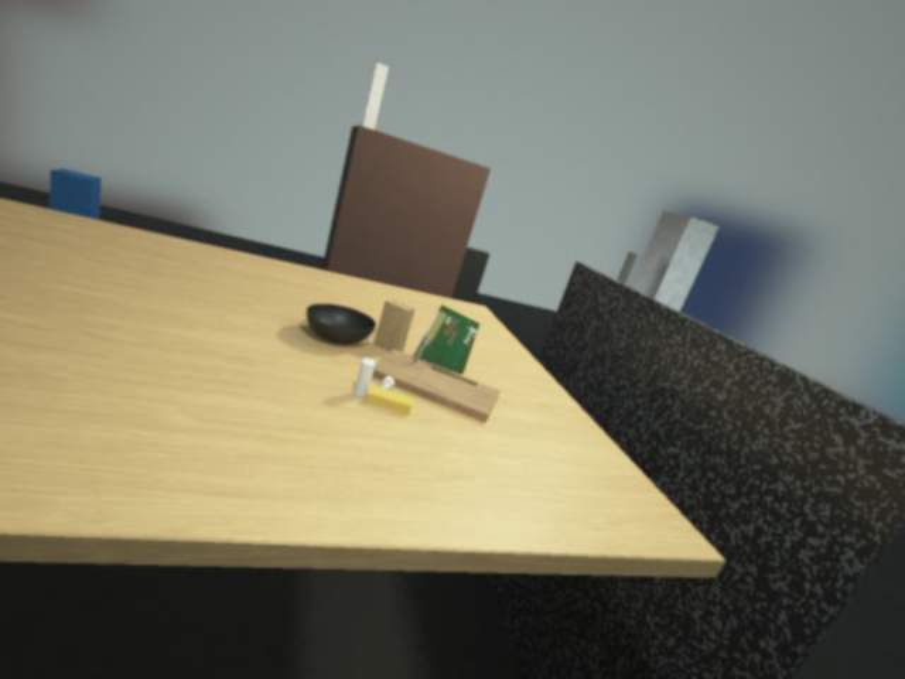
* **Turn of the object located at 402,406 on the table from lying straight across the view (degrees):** 4 degrees
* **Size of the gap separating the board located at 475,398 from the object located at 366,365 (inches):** 2.2 in
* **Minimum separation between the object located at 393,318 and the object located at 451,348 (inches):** 0.8 in
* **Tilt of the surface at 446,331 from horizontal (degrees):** 67 degrees
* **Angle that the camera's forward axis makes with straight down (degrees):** 72 degrees
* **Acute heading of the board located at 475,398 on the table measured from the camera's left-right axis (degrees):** 16 degrees
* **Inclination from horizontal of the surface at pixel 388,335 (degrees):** 90 degrees
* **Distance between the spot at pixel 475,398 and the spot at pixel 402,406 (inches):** 5.6 in
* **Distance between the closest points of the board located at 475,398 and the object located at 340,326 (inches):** 1.9 in
